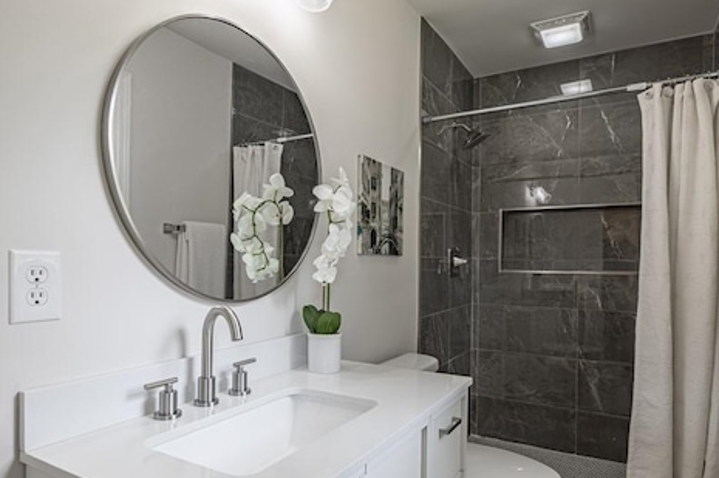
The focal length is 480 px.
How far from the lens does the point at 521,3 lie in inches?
95.3

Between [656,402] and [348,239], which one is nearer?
[348,239]

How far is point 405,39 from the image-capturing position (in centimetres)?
240

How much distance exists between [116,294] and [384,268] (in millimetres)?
1223

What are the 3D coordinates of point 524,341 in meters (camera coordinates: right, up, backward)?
(1.04, -0.64, -2.98)

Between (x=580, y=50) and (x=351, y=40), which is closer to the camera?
(x=351, y=40)

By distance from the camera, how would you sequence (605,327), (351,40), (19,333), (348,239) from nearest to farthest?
(19,333), (348,239), (351,40), (605,327)

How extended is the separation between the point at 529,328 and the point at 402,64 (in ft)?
5.73

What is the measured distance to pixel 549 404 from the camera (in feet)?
9.45

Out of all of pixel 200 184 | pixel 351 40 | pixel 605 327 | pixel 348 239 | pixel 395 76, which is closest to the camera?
pixel 200 184

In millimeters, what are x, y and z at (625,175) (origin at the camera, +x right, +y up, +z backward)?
(1511, 356, -2734)

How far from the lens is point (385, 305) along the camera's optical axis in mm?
2084

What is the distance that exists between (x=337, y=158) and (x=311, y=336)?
2.27ft

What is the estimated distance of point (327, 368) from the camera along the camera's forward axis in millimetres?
1439

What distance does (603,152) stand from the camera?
280cm

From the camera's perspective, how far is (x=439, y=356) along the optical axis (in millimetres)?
2591

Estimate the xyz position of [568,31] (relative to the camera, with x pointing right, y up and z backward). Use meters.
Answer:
(1.10, 1.08, -2.58)

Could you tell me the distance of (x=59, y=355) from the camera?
920mm

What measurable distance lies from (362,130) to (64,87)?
1.19 m

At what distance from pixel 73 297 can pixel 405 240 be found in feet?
5.09

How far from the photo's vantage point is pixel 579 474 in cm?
262

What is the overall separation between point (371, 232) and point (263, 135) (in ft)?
2.30

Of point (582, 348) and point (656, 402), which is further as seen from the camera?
point (582, 348)
